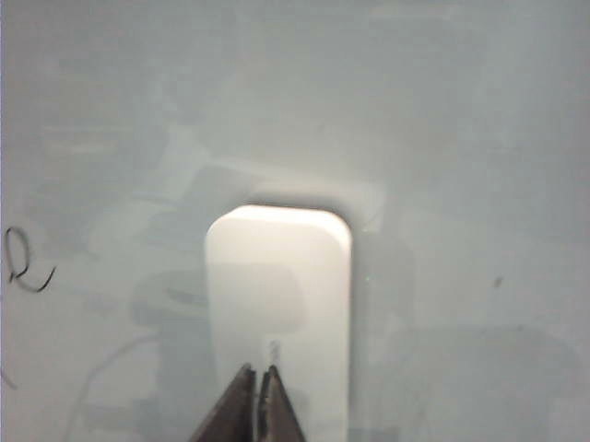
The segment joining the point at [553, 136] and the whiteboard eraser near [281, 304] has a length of 12.2 centimetres.
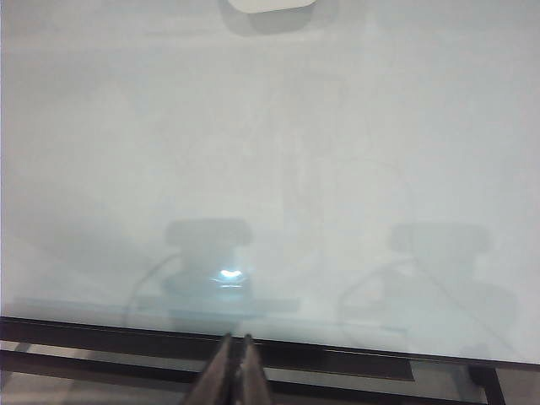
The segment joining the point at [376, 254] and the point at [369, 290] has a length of 3.7 centimetres.
